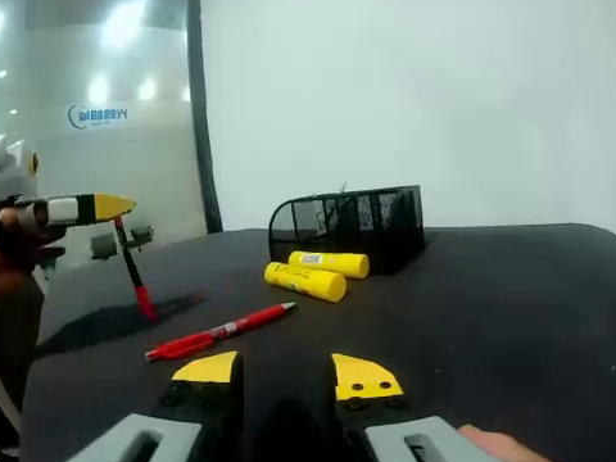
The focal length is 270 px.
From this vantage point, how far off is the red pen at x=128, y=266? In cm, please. About 24.8 cm.
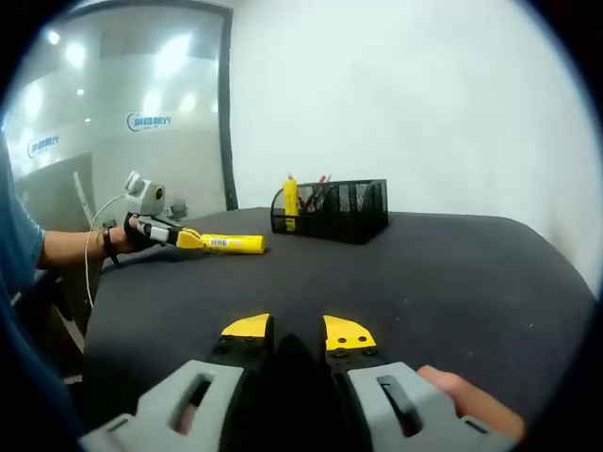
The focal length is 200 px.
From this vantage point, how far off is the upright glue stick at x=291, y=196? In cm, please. About 41.5 cm.
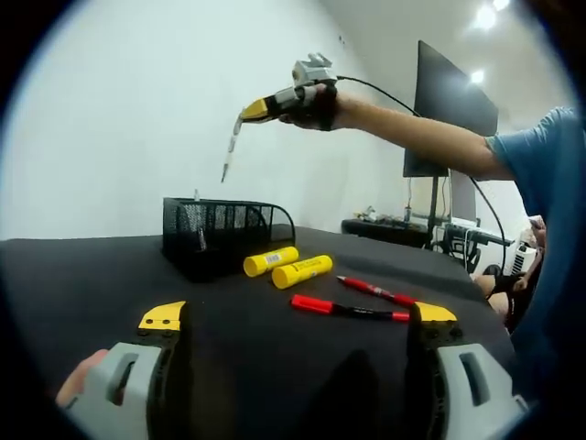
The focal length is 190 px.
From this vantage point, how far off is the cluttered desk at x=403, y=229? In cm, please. About 119.1 cm.
